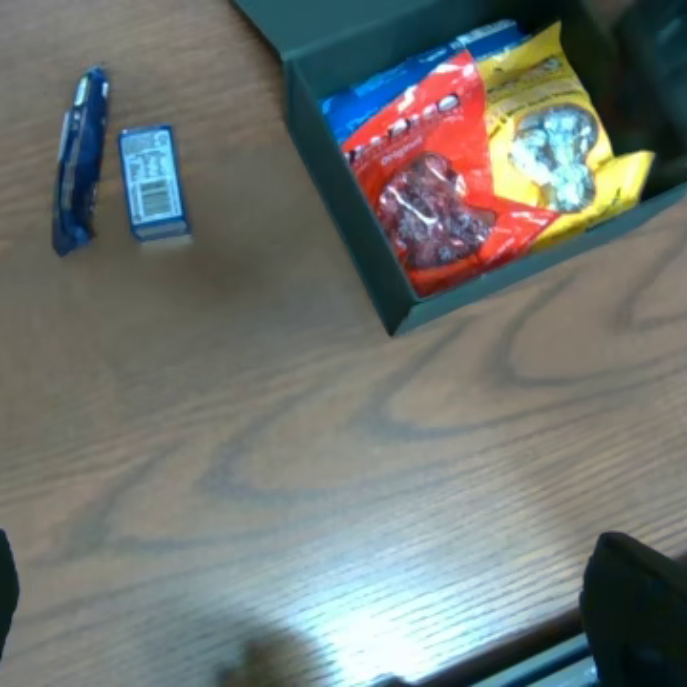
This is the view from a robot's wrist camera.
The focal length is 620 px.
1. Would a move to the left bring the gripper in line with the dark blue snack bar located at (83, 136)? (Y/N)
Y
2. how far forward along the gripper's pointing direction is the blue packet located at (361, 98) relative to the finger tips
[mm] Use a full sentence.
Along where the gripper points, the separation between its tips and the blue packet located at (361, 98) is 386mm.
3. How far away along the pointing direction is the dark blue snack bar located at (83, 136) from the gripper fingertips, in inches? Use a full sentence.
Ignoring sideways offset, the dark blue snack bar located at (83, 136) is ahead of the fingertips along the approach axis by 15in.
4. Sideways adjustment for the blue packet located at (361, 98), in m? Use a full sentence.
Taken left-right from the claw, the blue packet located at (361, 98) is located 0.05m right.
